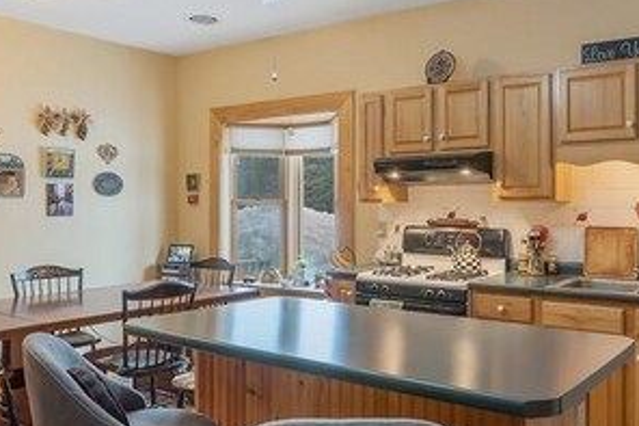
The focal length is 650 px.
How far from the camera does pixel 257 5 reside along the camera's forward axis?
15.0 feet

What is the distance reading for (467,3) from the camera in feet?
14.1

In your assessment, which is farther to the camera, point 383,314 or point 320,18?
point 320,18

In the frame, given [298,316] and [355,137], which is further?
[355,137]

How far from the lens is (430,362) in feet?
5.76

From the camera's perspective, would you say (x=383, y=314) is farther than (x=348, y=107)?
No

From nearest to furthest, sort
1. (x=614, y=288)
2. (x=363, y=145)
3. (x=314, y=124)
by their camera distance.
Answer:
1. (x=614, y=288)
2. (x=363, y=145)
3. (x=314, y=124)

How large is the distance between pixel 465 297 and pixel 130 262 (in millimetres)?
3371

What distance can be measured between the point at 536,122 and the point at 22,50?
3.83 meters

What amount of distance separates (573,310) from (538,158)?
0.94 m

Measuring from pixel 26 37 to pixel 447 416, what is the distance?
4.58m

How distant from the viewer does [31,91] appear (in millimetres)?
5115

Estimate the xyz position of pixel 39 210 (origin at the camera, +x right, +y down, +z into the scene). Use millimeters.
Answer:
(-2185, -18, 5217)

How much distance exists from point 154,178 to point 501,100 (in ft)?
11.3

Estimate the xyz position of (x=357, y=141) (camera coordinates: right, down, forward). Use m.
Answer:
(0.29, -0.53, 4.83)

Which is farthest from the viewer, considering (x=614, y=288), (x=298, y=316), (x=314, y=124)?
(x=314, y=124)

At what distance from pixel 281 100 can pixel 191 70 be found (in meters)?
1.23

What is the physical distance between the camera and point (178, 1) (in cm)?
446

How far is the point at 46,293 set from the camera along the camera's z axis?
15.6ft

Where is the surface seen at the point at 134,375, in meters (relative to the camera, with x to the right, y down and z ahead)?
(-0.99, 0.87, 3.56)

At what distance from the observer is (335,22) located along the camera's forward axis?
16.3 feet

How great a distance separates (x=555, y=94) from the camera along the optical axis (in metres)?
3.65

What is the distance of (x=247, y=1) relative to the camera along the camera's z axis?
4456 millimetres
